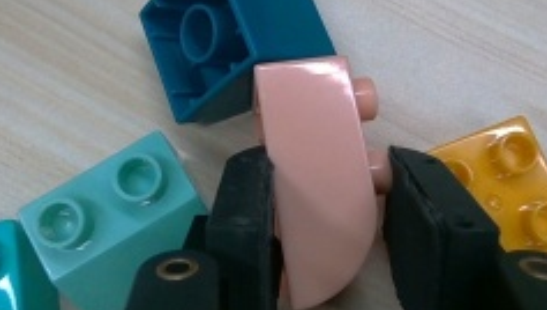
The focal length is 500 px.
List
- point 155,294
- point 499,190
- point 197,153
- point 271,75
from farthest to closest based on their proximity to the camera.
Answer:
point 197,153, point 499,190, point 271,75, point 155,294

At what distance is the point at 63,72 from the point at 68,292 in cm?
6.3

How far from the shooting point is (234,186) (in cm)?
8.2

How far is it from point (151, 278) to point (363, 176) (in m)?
0.04

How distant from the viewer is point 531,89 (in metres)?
0.13

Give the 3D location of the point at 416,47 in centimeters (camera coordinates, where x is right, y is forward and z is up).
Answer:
(3.9, 13.6, 2.9)

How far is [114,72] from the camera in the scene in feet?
0.44

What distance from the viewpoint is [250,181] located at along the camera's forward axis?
83 millimetres

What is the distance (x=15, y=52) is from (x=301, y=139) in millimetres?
90

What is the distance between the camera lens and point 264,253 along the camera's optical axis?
2.84 inches

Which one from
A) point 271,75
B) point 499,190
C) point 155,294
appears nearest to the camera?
point 155,294

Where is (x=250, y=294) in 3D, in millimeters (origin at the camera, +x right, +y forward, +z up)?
(-3, 72, -20)

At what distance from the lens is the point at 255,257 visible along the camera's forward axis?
0.07 m

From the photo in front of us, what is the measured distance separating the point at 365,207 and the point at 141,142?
45 mm

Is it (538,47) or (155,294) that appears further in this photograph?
(538,47)

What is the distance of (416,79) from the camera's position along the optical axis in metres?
0.13

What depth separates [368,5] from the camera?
0.14 m

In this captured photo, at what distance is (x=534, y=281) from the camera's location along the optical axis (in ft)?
0.21

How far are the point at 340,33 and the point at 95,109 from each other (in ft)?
0.22

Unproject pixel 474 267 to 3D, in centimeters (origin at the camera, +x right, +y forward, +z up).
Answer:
(2.9, 7.0, -1.6)

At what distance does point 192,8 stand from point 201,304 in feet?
0.24

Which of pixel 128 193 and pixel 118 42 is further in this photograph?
pixel 118 42

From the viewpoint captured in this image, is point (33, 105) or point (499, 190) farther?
point (33, 105)
